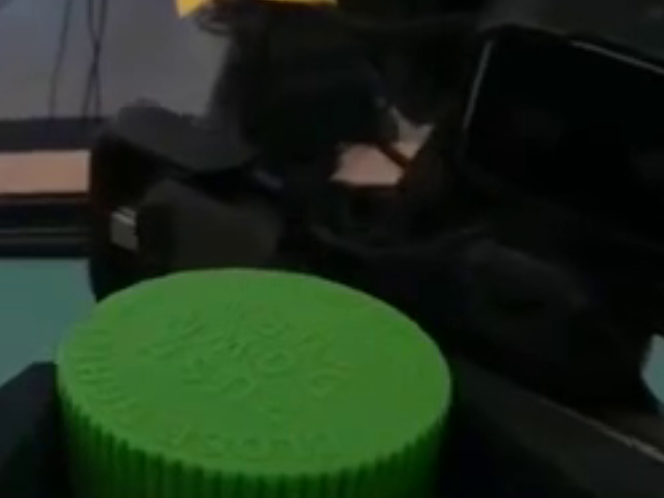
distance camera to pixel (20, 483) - 8 cm
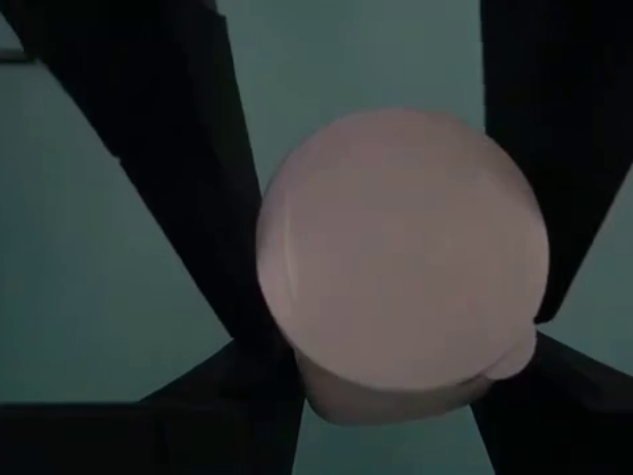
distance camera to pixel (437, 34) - 29 cm
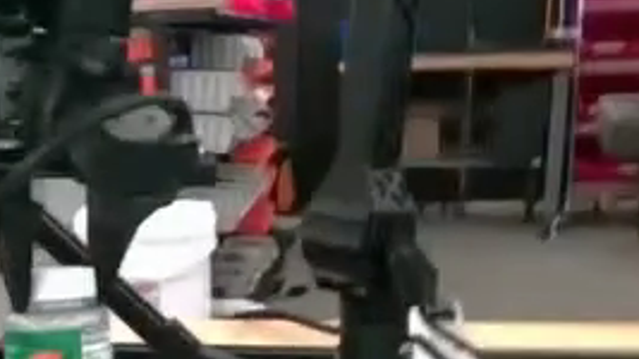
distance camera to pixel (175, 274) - 221 cm
